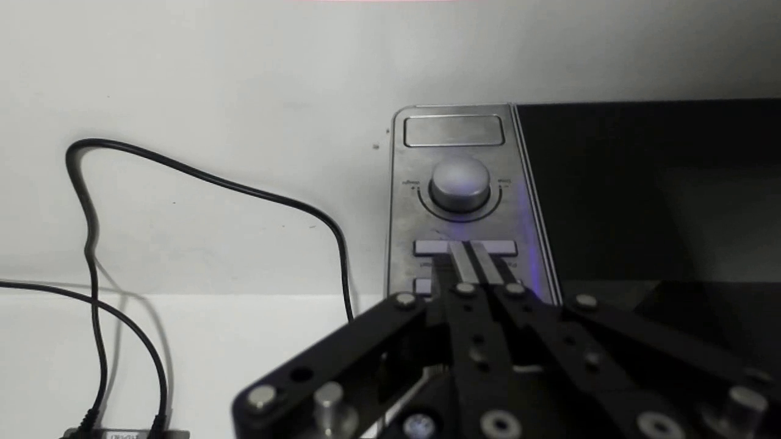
Input: Compared to 1 centimetre, is the round knob wider? Return JSON.
Output: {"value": true}
Input: Camera distance of the round knob? Report lengths in centimeters. Return JSON.
Output: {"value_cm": 21.8}
